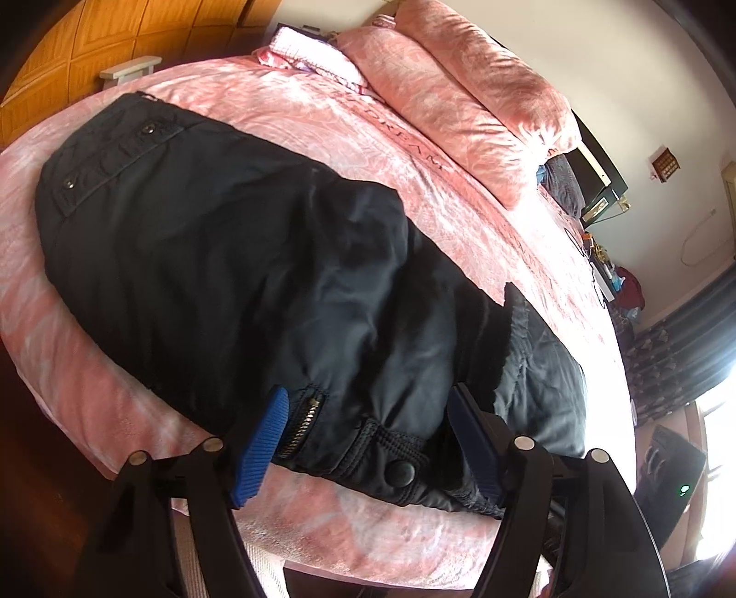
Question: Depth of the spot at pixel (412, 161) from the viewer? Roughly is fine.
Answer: The camera sees the spot at pixel (412, 161) at a depth of 45 cm.

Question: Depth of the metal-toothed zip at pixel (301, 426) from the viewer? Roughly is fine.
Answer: The camera sees the metal-toothed zip at pixel (301, 426) at a depth of 14 cm.

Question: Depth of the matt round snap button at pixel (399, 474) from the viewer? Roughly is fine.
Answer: The camera sees the matt round snap button at pixel (399, 474) at a depth of 15 cm.

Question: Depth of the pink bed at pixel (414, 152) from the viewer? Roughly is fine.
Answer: The camera sees the pink bed at pixel (414, 152) at a depth of 48 cm.

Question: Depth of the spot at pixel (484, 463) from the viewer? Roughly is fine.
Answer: The camera sees the spot at pixel (484, 463) at a depth of 7 cm.

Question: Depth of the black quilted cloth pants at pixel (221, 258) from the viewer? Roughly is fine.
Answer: The camera sees the black quilted cloth pants at pixel (221, 258) at a depth of 15 cm.

